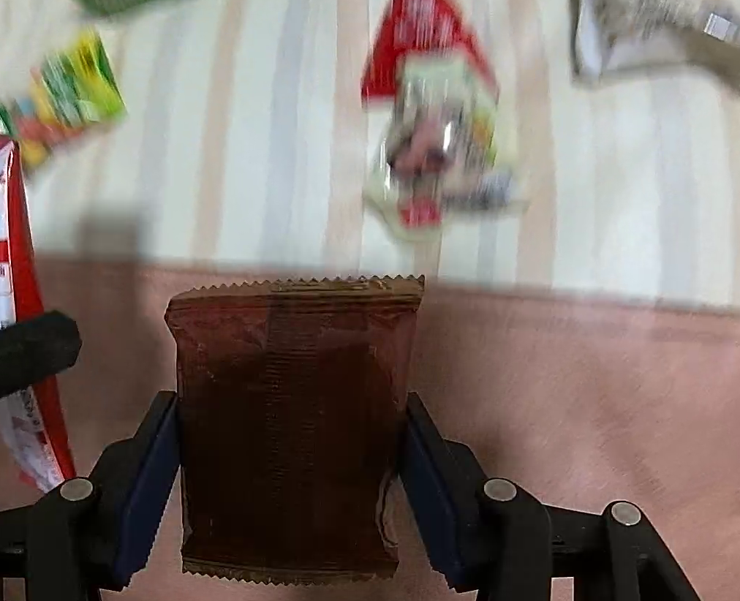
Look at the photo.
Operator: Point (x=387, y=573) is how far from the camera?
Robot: Approx. 4.2 in.
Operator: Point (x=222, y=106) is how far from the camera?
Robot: Approx. 7.4 in.
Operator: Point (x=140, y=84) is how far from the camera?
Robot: Approx. 7.9 in.
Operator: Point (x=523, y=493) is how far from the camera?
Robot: Approx. 3.1 in.
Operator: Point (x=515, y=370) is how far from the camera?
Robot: Approx. 6.4 in.
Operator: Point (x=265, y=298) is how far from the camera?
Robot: Approx. 4.0 in.
